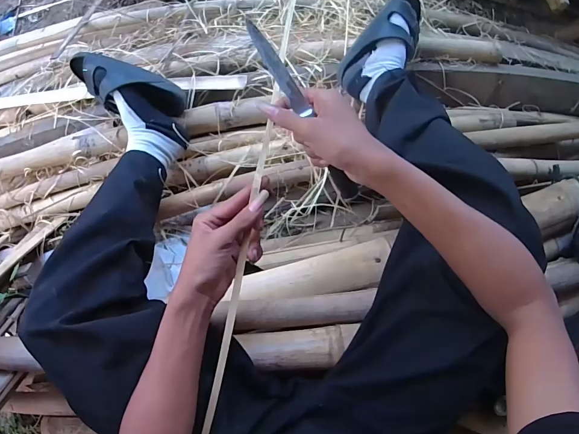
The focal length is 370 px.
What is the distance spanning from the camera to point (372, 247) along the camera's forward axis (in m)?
0.549

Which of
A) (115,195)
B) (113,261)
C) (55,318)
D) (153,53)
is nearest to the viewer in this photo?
(55,318)

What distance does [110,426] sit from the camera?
36.7cm

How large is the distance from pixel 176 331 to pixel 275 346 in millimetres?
148

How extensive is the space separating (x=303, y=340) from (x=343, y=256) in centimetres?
13.9

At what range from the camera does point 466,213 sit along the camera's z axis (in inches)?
12.81

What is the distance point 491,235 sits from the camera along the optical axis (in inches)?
12.49

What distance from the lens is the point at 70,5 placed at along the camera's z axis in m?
1.138

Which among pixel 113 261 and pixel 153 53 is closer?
pixel 113 261

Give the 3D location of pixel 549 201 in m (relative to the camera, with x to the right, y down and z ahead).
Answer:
(0.487, -0.041, 0.562)

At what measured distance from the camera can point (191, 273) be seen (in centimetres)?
36.9

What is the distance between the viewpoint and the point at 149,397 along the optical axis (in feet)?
1.124

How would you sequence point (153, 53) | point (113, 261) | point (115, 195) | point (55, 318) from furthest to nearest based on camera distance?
1. point (153, 53)
2. point (115, 195)
3. point (113, 261)
4. point (55, 318)

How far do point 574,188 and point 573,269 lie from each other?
0.179 metres

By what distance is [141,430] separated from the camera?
0.327 m

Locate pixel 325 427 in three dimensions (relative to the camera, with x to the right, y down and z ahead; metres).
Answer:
(0.051, 0.252, 0.396)

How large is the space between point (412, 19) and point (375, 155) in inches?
19.58

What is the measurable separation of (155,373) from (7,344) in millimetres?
310

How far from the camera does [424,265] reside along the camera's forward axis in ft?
1.404

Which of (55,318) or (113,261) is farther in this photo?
(113,261)

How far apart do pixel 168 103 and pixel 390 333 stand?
571mm

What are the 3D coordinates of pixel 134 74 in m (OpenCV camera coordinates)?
(-0.285, -0.282, 0.629)
